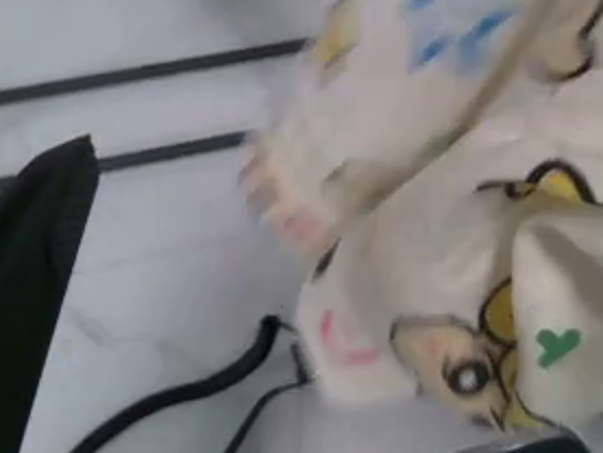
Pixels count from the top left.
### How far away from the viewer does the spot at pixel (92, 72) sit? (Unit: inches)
41.4 inches

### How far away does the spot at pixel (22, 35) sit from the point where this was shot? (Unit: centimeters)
107.2 centimeters

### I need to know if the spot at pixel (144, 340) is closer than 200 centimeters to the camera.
yes

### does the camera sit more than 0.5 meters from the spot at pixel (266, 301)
yes

